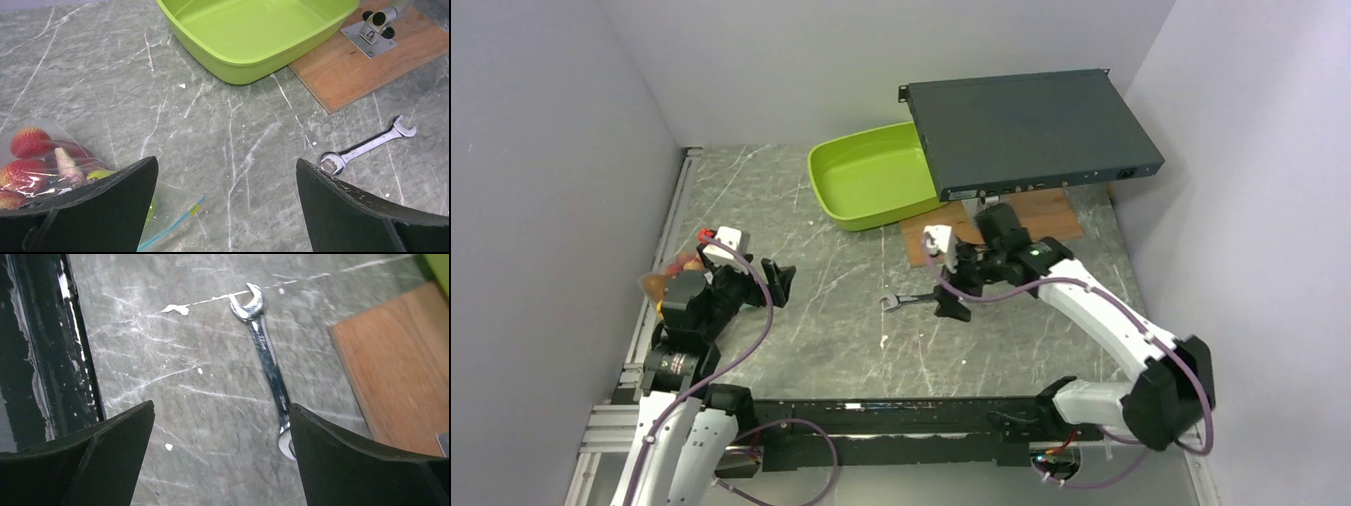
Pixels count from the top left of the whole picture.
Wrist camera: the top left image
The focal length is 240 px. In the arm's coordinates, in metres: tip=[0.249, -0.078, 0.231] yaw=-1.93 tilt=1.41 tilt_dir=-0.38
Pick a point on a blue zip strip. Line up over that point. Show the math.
Blue zip strip: at (176, 224)
Spot straight below the gripper: (212, 224)
Offset right in the picture ~ -0.051 m
Offset up in the picture ~ -0.003 m
Picture right, in the arm's axes = (cos(yaw), sin(yaw)) = (cos(-1.93), sin(-1.93)) = (-0.352, -0.936)
Picture up, in the arm's axes = (-sin(yaw), cos(yaw)) = (0.936, -0.352)
Move = offset right * picture right + offset up * picture up = -0.051 * (-0.352, -0.936) + (-0.003) * (0.936, -0.352) = (0.015, 0.049) m
Goal = tip + move = (0.249, -0.078) + (0.015, 0.049) = (0.264, -0.029) m
Length of the move = sqrt(0.015**2 + 0.049**2) = 0.051 m
Lined up before the move (within 0.02 m)? 0.051 >= 0.02, so no
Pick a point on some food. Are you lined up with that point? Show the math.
Food: at (27, 142)
Spot straight below the gripper: (212, 224)
Offset right in the picture ~ -0.220 m
Offset up in the picture ~ 0.066 m
Picture right, in the arm's axes = (cos(yaw), sin(yaw)) = (cos(-1.93), sin(-1.93)) = (-0.352, -0.936)
Picture up, in the arm's axes = (-sin(yaw), cos(yaw)) = (0.936, -0.352)
Move = offset right * picture right + offset up * picture up = -0.220 * (-0.352, -0.936) + 0.066 * (0.936, -0.352) = (0.139, 0.183) m
Goal = tip + move = (0.249, -0.078) + (0.139, 0.183) = (0.388, 0.105) m
Length of the move = sqrt(0.139**2 + 0.183**2) = 0.230 m
Lined up (within 0.02 m)? 0.230 >= 0.02, so no
